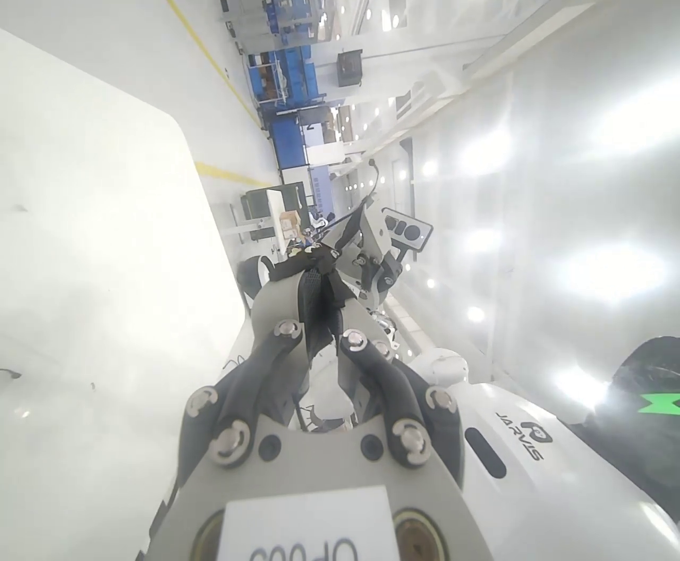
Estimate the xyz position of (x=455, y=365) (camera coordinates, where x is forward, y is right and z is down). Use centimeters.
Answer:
(56.4, 30.5, 20.7)

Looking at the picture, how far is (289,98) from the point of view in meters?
4.834

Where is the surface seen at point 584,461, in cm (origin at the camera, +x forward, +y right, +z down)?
(31.6, 34.4, 24.4)

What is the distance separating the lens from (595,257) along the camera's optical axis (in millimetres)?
3133

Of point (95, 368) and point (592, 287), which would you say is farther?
point (592, 287)

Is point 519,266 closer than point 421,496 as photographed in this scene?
No

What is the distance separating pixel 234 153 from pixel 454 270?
485.0 centimetres

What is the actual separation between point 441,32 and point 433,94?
2.906ft

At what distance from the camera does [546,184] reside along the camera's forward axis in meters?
3.481

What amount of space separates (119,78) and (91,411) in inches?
76.84

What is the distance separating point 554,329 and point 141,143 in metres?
5.191

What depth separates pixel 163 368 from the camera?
40.1 centimetres

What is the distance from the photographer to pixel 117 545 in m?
0.275

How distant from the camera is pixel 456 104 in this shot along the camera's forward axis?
4.646m

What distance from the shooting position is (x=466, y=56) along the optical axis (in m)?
4.230

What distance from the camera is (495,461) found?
0.329 meters

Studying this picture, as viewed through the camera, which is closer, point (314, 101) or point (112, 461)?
point (112, 461)
